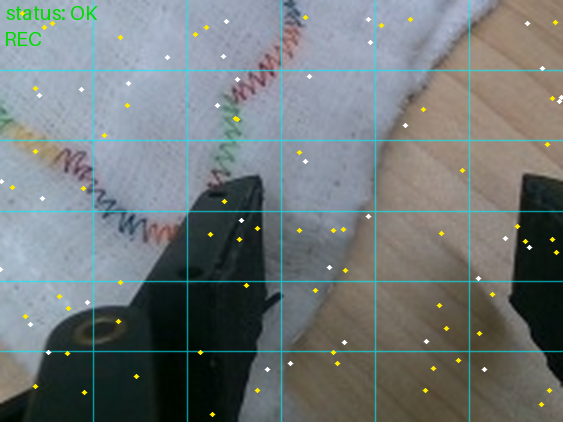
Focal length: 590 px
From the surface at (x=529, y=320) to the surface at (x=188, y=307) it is 54 mm.
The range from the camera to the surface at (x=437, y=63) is 131 mm.
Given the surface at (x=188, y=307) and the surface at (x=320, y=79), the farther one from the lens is the surface at (x=320, y=79).
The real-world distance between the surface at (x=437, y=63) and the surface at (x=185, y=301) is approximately 90 mm.
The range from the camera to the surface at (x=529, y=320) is 89 mm.
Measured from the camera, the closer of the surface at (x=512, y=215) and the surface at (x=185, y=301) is the surface at (x=185, y=301).
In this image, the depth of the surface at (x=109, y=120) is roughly 119 mm.
